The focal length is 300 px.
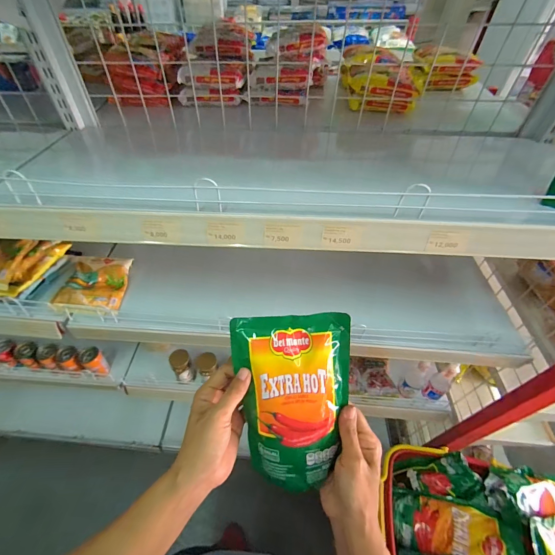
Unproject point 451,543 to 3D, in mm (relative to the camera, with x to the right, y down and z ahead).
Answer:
(354, 545, 645)

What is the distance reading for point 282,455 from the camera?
1.093 feet

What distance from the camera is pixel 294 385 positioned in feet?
1.080

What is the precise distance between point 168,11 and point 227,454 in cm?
225.3

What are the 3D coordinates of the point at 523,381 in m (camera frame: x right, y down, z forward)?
(0.521, 0.220, 0.673)

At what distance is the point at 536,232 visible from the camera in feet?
1.229

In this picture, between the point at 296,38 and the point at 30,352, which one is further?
the point at 30,352

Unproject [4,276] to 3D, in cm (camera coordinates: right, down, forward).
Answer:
(-53.9, -0.2, 55.0)

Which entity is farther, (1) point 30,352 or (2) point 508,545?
(1) point 30,352

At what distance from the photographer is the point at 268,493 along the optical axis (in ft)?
4.132

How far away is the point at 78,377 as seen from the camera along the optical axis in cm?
83.5

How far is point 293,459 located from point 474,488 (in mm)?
608

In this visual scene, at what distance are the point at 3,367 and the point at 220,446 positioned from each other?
956 millimetres

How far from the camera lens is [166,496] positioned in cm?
29.1

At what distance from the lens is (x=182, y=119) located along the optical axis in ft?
2.152

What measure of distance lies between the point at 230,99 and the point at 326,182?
0.279 metres

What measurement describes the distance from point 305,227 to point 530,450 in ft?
5.670

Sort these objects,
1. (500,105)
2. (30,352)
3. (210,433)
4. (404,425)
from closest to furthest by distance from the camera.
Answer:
(210,433), (500,105), (30,352), (404,425)

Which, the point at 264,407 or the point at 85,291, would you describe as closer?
the point at 264,407

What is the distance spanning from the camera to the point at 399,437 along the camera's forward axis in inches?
50.82

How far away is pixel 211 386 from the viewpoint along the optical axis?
1.122 feet

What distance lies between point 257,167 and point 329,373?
500 mm

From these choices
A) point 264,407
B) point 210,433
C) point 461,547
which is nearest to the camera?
point 210,433
